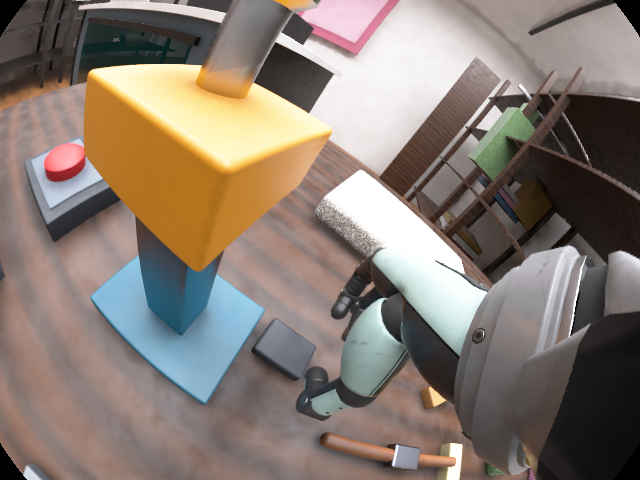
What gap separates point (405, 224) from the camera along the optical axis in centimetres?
43.5

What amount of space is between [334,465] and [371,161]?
3.958 meters

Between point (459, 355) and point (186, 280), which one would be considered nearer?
point (459, 355)

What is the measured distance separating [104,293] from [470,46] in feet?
14.487

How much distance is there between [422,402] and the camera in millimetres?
225

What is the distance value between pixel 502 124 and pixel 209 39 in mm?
2023

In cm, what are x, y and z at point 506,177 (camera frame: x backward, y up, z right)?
(-111.7, 41.3, 123.3)

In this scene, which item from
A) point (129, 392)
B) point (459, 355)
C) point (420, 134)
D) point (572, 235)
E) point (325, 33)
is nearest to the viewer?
point (459, 355)

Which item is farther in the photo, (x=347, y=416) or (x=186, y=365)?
(x=347, y=416)

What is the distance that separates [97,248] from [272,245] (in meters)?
0.206

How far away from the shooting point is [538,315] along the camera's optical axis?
27 millimetres

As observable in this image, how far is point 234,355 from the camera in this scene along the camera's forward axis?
0.493 feet

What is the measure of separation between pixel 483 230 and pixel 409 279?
3186 millimetres

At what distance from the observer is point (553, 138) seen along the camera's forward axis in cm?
122.7

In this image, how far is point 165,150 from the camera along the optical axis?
0.034 meters

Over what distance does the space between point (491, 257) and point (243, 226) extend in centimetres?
282.5

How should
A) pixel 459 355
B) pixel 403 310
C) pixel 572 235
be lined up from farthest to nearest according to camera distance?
pixel 572 235
pixel 403 310
pixel 459 355

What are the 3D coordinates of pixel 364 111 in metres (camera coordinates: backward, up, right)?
(-3.261, 2.087, 0.723)

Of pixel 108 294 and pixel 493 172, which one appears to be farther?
pixel 493 172

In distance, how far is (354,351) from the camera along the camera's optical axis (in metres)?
0.087

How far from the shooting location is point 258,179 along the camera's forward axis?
0.048 meters

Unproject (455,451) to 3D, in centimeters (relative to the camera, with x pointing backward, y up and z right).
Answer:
(-16.4, -27.1, 17.4)

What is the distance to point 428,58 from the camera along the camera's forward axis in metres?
2.458
